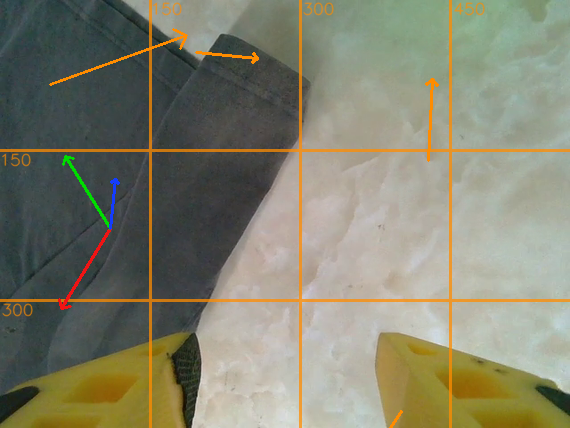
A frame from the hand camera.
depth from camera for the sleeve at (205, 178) 23.5 cm.
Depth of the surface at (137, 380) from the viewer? 6.7 cm.
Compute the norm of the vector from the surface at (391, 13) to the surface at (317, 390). 22.2 cm.
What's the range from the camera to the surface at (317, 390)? 21.7 cm.
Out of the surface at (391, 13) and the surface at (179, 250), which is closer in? The surface at (391, 13).
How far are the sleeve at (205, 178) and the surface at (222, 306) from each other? 8.9 cm.
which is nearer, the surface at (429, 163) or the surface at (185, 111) The surface at (429, 163).
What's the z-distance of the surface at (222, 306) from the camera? 24.5 cm.
